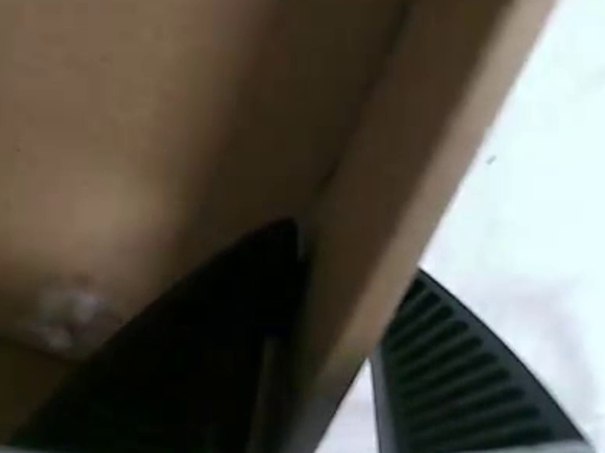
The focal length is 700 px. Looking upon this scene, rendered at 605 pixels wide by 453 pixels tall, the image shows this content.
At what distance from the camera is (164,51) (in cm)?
12.6

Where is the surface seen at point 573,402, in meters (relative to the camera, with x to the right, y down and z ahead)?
(0.058, 0.037, 0.148)

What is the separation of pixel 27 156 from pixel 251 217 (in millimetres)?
44

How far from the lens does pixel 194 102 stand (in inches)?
5.15

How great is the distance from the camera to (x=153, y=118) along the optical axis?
13.3 centimetres

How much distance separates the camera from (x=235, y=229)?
0.143 metres

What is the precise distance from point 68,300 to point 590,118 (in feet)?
0.365

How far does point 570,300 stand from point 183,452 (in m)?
0.086

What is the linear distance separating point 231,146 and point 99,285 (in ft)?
0.141

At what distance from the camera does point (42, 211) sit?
144mm

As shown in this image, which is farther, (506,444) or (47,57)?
(47,57)

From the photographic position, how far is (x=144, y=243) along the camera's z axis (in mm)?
146

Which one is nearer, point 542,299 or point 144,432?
point 144,432

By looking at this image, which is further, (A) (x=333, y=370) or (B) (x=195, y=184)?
(B) (x=195, y=184)

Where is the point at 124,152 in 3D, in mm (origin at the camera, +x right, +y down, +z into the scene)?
(-34, -14, 137)

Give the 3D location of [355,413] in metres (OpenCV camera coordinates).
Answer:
(0.011, 0.040, 0.152)

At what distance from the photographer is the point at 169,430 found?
89 millimetres

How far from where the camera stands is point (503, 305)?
0.457ft

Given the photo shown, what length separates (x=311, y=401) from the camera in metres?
0.095

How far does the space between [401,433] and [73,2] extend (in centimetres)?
9.0

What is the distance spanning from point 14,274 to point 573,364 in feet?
0.385
